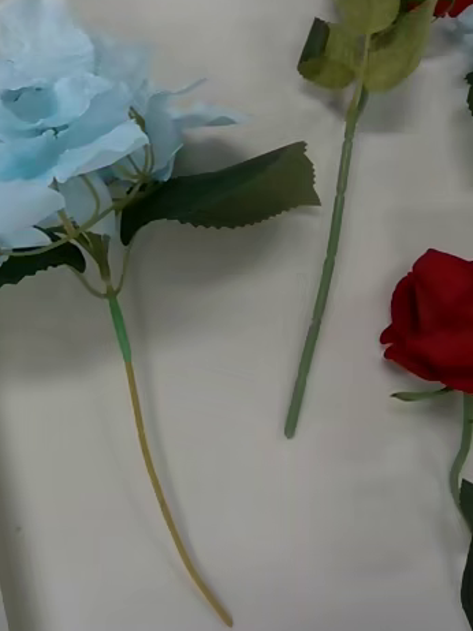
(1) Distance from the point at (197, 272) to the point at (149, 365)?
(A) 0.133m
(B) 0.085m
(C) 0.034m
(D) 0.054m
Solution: (D) 0.054m
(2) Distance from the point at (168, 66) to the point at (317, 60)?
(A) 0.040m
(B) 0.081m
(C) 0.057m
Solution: (B) 0.081m
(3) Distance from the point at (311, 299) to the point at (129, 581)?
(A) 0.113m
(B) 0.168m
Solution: (B) 0.168m
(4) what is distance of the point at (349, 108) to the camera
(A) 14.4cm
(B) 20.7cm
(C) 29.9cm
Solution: (C) 29.9cm
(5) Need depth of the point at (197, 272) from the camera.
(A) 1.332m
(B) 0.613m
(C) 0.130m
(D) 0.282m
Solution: (D) 0.282m
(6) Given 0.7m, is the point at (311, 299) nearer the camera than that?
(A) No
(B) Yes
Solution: (B) Yes
